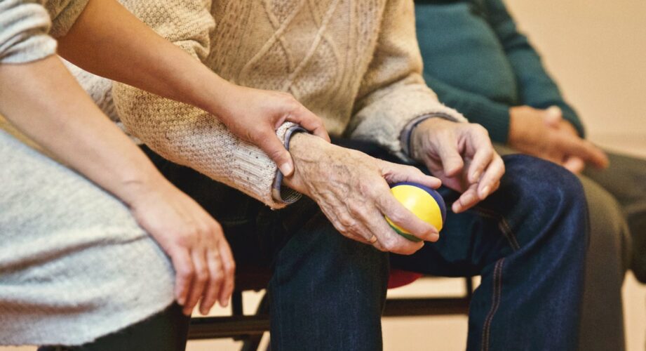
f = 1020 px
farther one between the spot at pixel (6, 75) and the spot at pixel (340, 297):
the spot at pixel (340, 297)
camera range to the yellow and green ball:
99.1 centimetres
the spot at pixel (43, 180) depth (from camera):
87.1 centimetres
